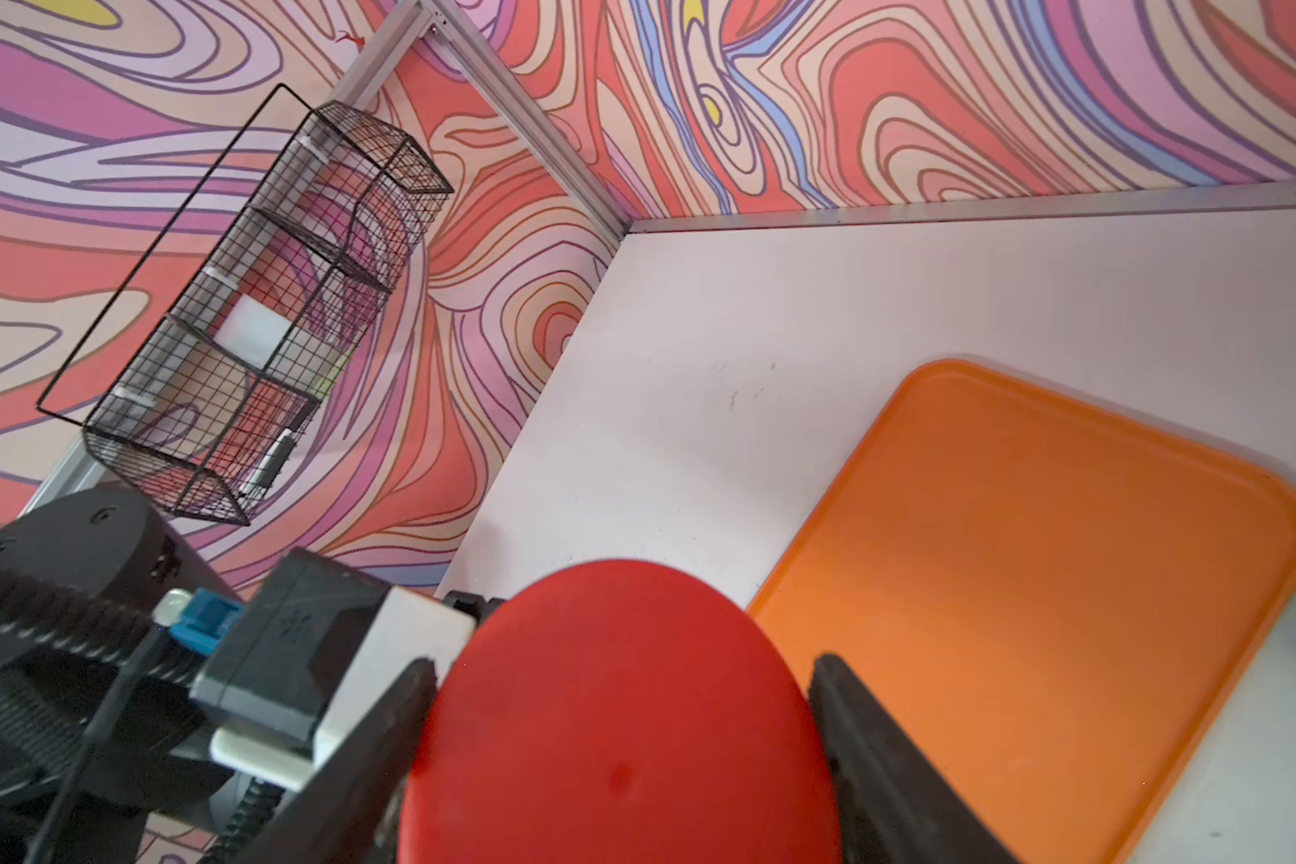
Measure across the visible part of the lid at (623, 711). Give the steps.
Physical size ≈ 5.6 cm
Edges: (431, 711), (810, 711)
Size in pixels = 810 - 431 = 379 px
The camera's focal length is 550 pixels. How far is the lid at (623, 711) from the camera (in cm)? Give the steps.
Depth = focal length * physical size / size in pixels = 550 * 5.6 / 379 = 8.1 cm
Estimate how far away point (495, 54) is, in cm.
71.3
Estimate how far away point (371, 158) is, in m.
0.61
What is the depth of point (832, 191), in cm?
61.0
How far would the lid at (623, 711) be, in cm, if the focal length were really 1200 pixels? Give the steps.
Depth = focal length * physical size / size in pixels = 1200 * 5.6 / 379 = 17.7 cm
